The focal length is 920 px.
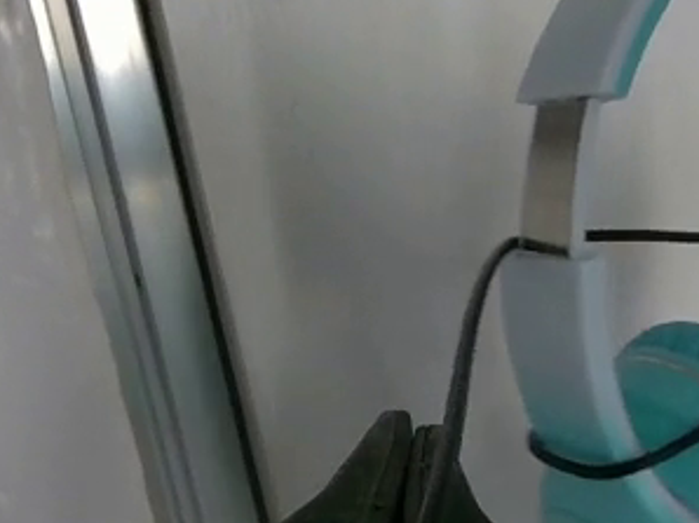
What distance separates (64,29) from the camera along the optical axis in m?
0.317

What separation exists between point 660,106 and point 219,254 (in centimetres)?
20.7

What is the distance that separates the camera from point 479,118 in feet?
1.211

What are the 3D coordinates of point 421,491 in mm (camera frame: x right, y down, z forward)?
(9, 27, 108)

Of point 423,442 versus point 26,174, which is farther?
point 26,174

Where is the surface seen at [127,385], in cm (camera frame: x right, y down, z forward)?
(-7.4, 4.2, 31.8)

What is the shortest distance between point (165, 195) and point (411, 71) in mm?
105

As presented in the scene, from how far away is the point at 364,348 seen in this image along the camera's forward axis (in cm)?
35.4

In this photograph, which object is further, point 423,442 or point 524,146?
point 524,146

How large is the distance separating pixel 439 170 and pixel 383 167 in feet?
0.079

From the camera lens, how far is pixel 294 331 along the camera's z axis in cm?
34.4

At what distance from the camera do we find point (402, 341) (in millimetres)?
359

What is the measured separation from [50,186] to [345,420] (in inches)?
5.28

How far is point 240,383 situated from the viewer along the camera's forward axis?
1.111 feet

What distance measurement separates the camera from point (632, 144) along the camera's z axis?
397 mm

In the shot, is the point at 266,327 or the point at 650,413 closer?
the point at 650,413

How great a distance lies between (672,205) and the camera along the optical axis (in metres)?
0.406
